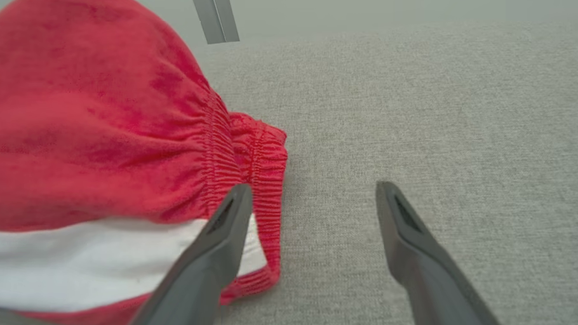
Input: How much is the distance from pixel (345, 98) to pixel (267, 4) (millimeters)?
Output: In the real scene, pixel (345, 98) and pixel (267, 4) are separated by 476 mm, point to point.
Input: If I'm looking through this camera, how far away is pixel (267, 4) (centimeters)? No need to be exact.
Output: The camera is separated from pixel (267, 4) by 62 cm.
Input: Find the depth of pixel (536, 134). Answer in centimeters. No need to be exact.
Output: Measured from the camera, pixel (536, 134) is 18 cm away.
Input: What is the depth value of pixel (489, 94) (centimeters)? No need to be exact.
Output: Pixel (489, 94) is at a depth of 21 cm.
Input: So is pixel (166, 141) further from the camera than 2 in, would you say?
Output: Yes.
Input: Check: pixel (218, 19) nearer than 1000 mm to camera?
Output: Yes.
